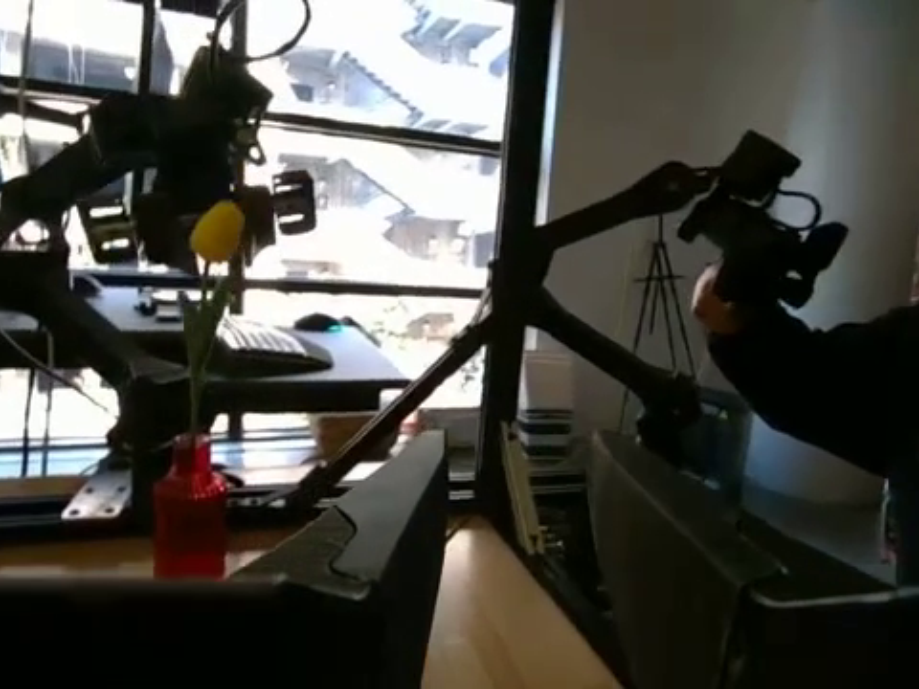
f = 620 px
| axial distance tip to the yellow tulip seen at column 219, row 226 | 0.367 m |
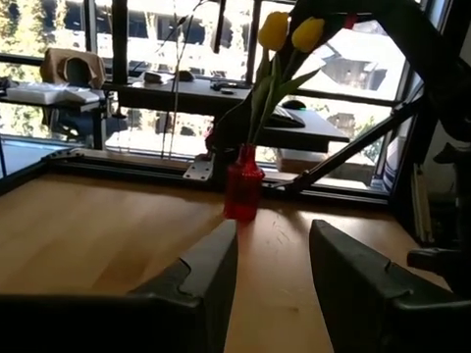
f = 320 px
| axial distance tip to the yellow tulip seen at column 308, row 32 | 0.387 m |
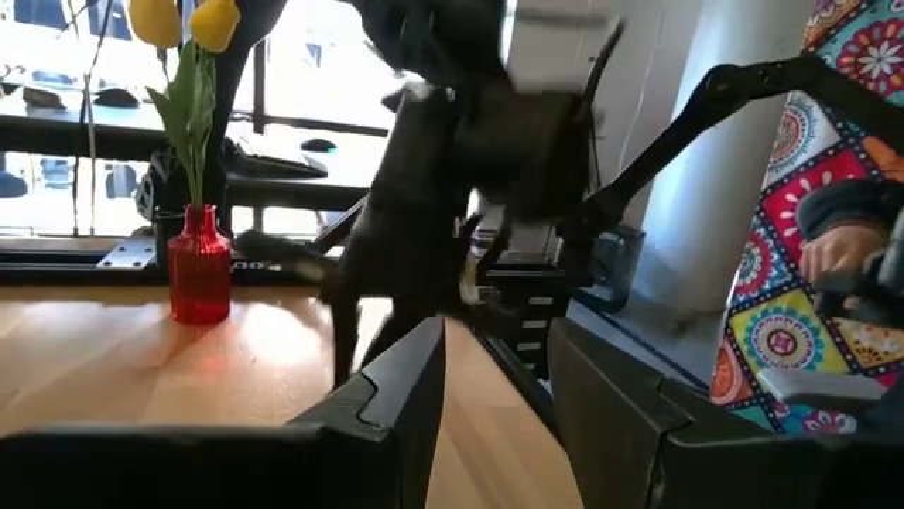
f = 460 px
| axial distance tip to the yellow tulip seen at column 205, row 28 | 0.292 m |
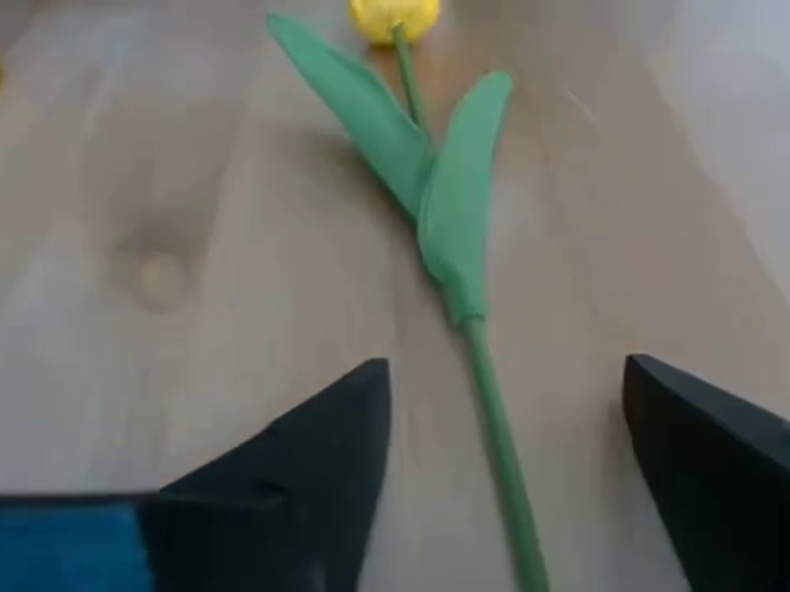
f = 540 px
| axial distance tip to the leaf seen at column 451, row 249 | 0.016 m |
